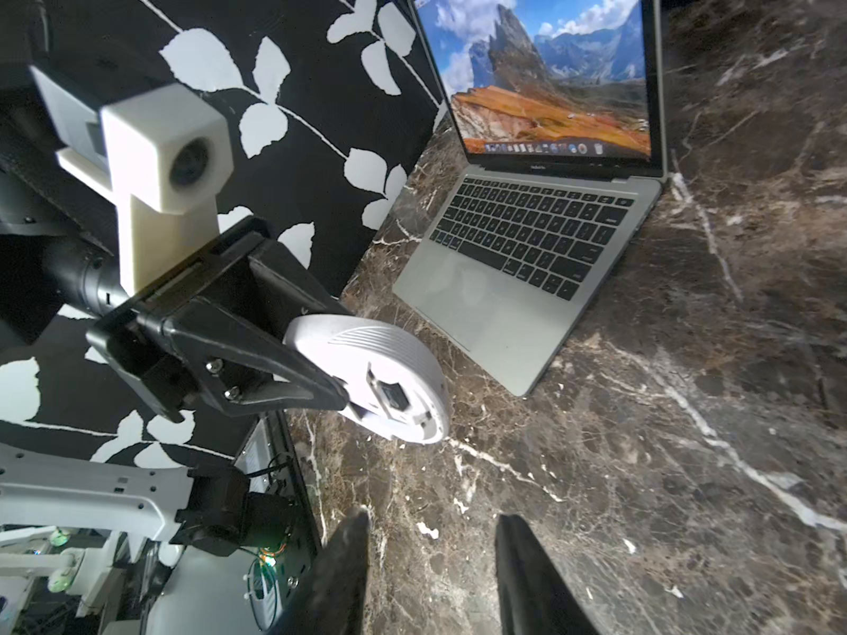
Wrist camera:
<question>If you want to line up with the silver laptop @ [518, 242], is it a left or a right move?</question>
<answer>right</answer>
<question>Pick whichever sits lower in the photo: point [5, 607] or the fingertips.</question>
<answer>point [5, 607]</answer>
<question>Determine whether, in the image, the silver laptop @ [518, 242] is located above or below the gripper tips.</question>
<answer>above</answer>
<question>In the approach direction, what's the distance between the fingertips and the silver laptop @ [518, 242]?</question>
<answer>33.3 centimetres</answer>
